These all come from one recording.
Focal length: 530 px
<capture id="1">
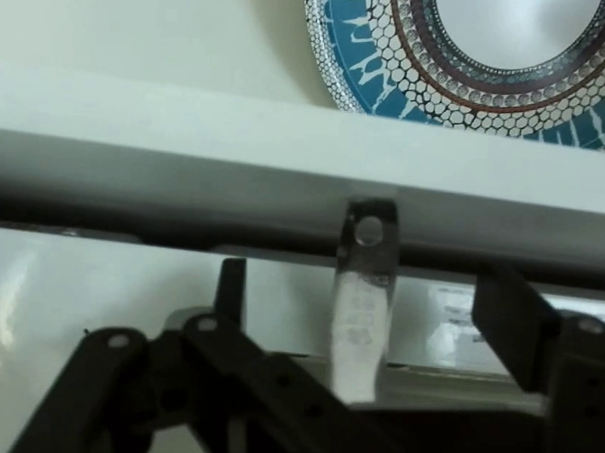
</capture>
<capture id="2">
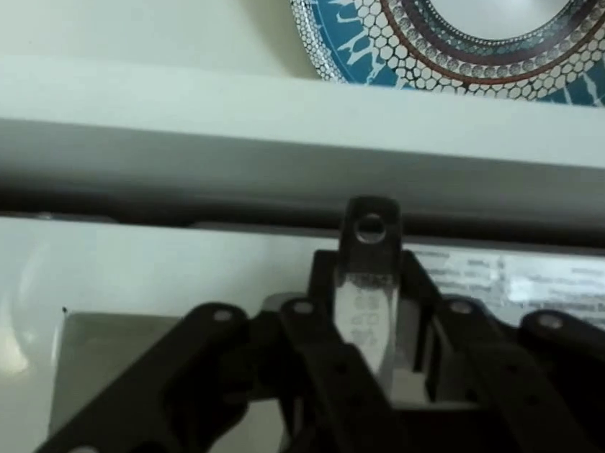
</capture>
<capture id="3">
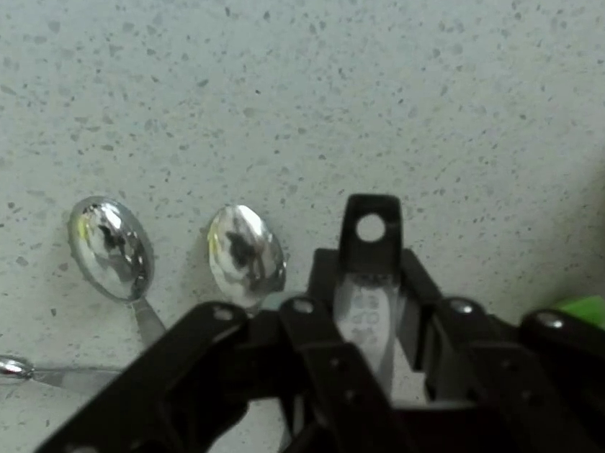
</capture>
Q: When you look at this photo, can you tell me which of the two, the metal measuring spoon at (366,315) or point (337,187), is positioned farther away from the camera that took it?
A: point (337,187)
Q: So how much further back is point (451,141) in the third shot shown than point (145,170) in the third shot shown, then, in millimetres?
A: 53 mm
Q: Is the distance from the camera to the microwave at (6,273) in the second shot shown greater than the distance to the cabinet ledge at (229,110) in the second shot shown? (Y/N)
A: Y
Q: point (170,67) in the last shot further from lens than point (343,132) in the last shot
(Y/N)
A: N
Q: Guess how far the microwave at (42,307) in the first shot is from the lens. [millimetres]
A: 157 mm
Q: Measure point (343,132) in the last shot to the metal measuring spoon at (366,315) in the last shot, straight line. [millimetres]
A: 110 mm
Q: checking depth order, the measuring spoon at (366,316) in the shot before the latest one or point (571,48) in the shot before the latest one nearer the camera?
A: the measuring spoon at (366,316) in the shot before the latest one
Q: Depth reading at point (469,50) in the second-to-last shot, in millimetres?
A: 555 mm
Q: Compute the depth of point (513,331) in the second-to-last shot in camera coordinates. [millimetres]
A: 129 mm
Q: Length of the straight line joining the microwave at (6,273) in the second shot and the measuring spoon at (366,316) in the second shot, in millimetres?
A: 112 mm
